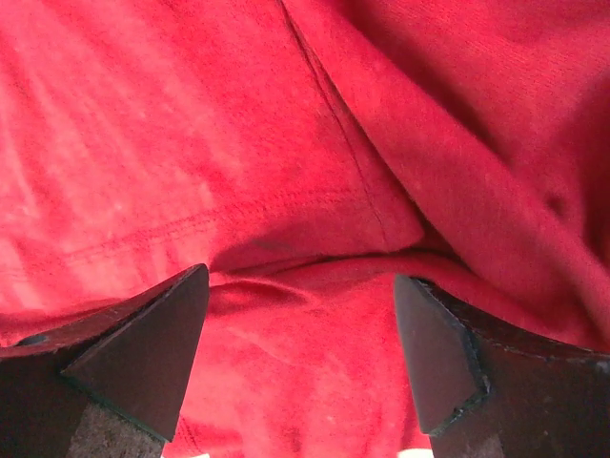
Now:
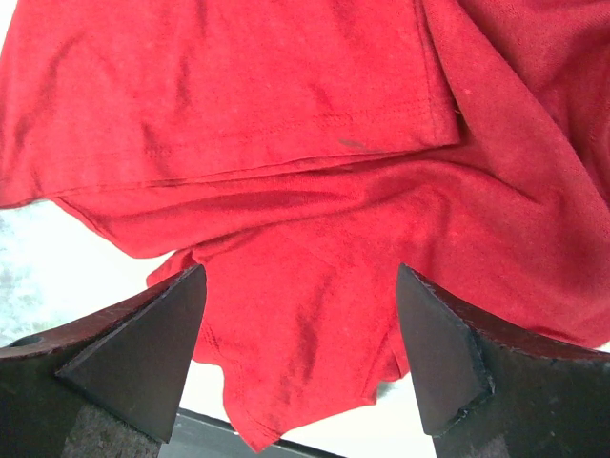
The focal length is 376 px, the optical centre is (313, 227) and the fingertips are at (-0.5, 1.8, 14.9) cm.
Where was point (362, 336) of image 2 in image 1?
[351, 424]
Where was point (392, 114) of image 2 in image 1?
[317, 205]
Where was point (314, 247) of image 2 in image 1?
[269, 348]
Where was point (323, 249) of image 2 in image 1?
[281, 349]
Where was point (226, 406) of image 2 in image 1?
out of view
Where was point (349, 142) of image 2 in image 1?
[269, 244]
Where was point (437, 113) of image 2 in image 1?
[380, 208]
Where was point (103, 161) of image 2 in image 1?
out of view
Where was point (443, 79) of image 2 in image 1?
[379, 163]
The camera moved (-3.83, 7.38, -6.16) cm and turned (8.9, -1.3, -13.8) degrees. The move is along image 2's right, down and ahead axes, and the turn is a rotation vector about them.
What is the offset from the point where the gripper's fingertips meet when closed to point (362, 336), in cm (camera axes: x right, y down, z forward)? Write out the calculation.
In image 1: (351, 424)
Lens distortion: small
Without the rotation = (351, 424) rotated by (-8.9, 1.3, 13.8) degrees = (303, 511)
Disparity in y = 511 − 336 = 175 px
Pixels from centre = 511 − 227 = 284 px
Depth = (focal length × move down − pixels from centre × move ahead) ÷ disparity = (376 × 7.38 − 284 × (-6.16)) ÷ 175 = (2774.88 − (-1749.44)) ÷ 175 = 4524.32 ÷ 175 = 25.9 cm
Right of the camera = (x − centre x) × depth ÷ focal length = (362 − 313) × 25.9 ÷ 376 = 3.4 cm
Down from the camera = (y − centre y) × depth ÷ focal length = (336 − 227) × 25.9 ÷ 376 = 7.5 cm
From the fingertips = (right, down, depth) − fingertips = (3.4, 7.5, 25.9) − (-0.5, 1.8, 14.9) = (3.9, 5.7, 11.0) cm
Would the fingertips close on that exact spot? no
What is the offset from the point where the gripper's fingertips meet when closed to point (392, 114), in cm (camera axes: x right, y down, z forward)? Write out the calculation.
In image 1: (317, 205)
Lens distortion: small
Without the rotation = (317, 205) rotated by (-8.9, 1.3, 13.8) degrees = (324, 266)
Disparity in y = 266 − 114 = 152 px
Pixels from centre = 266 − 227 = 39 px
Depth = (focal length × move down − pixels from centre × move ahead) ÷ disparity = (376 × 7.38 − 39 × (-6.16)) ÷ 152 = (2774.88 − (-240.24)) ÷ 152 = 3015.12 ÷ 152 = 19.8 cm
Right of the camera = (x − centre x) × depth ÷ focal length = (392 − 313) × 19.8 ÷ 376 = 4.2 cm
Down from the camera = (y − centre y) × depth ÷ focal length = (114 − 227) × 19.8 ÷ 376 = -6.0 cm
From the fingertips = (right, down, depth) − fingertips = (4.2, -6.0, 19.8) − (-0.5, 1.8, 14.9) = (4.7, -7.8, 4.9) cm
Would the fingertips close on that exact spot? no
